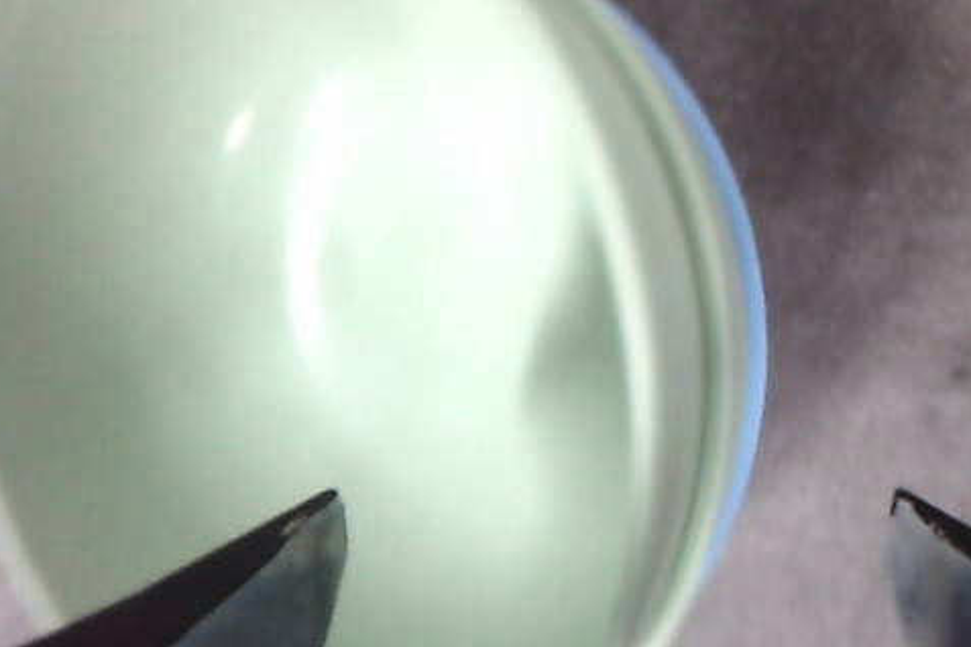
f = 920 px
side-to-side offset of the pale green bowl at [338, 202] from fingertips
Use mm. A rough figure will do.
59 mm left
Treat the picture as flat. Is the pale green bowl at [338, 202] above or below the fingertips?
above
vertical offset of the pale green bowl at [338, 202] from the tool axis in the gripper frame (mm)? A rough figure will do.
28 mm up
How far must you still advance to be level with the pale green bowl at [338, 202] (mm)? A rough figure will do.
78 mm
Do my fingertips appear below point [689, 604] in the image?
no
